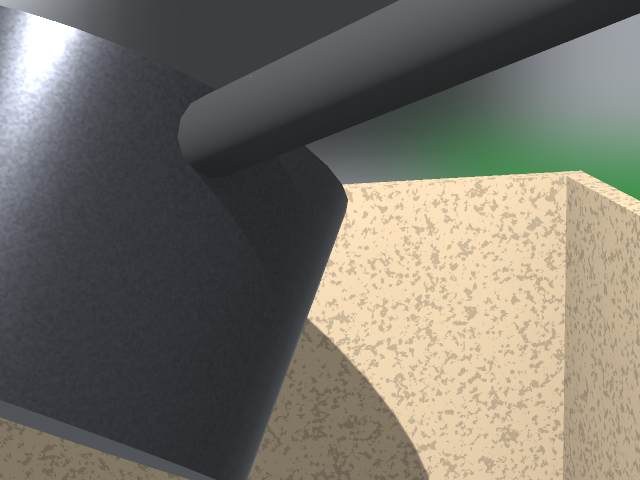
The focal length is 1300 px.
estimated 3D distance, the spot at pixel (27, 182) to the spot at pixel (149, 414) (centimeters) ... 6.7
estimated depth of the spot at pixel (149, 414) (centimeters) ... 33.7
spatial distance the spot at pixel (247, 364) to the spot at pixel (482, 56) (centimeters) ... 13.5
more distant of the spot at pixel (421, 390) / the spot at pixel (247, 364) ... spot at pixel (421, 390)
